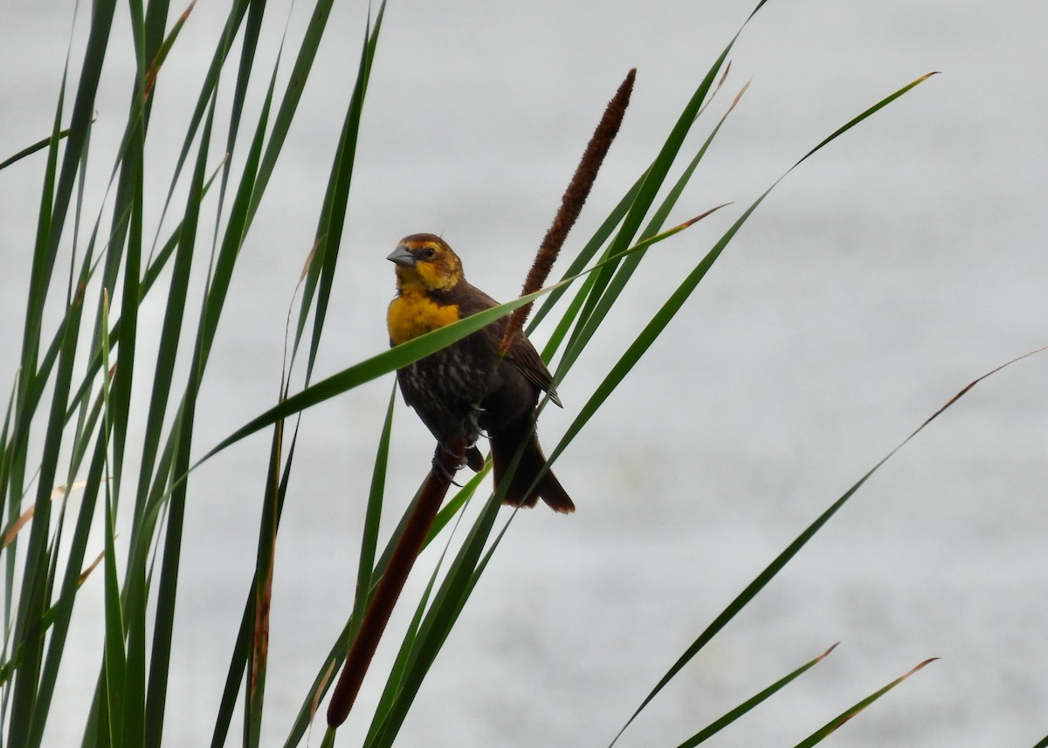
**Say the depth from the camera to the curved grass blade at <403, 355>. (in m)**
1.030m

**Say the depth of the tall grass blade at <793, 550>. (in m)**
1.089m

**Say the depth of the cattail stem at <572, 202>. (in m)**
1.181m

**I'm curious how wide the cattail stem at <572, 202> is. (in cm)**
1.4cm

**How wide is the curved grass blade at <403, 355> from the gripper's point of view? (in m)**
0.011m

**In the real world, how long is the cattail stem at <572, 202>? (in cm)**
21.9cm

